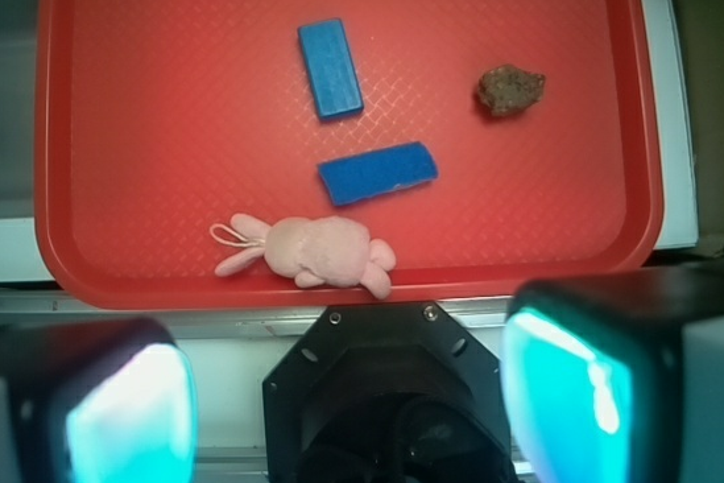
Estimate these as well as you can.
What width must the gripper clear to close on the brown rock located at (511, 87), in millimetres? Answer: Best guess: 45 millimetres.
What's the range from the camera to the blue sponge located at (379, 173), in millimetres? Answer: Roughly 277 millimetres from the viewpoint.
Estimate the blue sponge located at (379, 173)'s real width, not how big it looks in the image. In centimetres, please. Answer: The blue sponge located at (379, 173): about 2.9 centimetres.
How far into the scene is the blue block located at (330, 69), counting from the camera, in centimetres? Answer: The blue block located at (330, 69) sits about 28.2 centimetres away.
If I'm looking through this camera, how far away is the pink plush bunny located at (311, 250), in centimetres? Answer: It's 24.9 centimetres away.
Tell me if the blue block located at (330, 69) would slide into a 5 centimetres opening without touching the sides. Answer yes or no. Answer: Yes.
